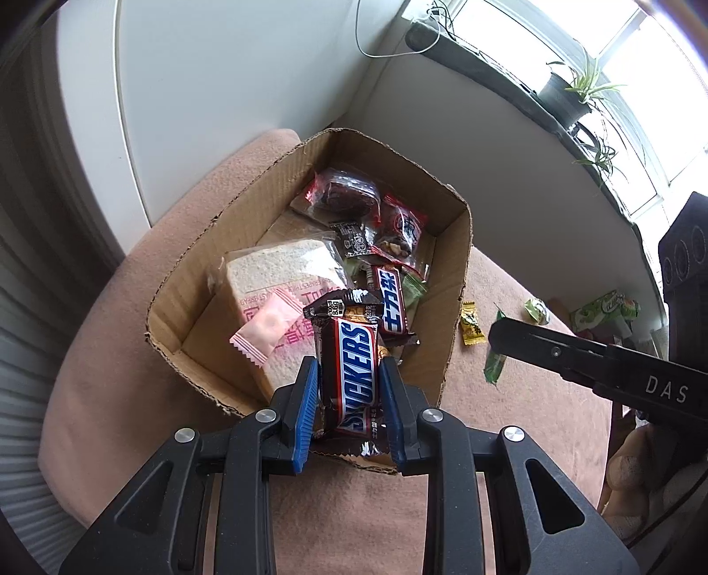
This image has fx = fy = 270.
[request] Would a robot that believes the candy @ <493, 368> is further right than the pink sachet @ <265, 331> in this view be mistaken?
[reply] No
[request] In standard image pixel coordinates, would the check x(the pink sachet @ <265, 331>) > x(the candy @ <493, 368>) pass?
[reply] No
